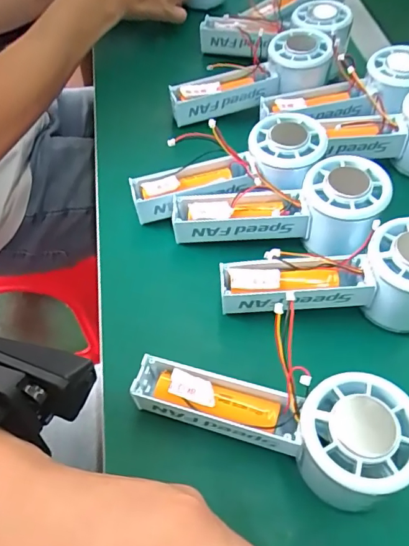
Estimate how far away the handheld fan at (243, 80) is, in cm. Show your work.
Edges: (170, 100), (333, 48)
Actual size ~ 16.0 cm
Apparent size = sqrt((333 - 170)**2 + (100 - 48)**2) = 171 px
Focal length ~ 460 px
Distance = focal length * actual size / apparent size = 460 * 16.0 / 171 = 43.0 cm
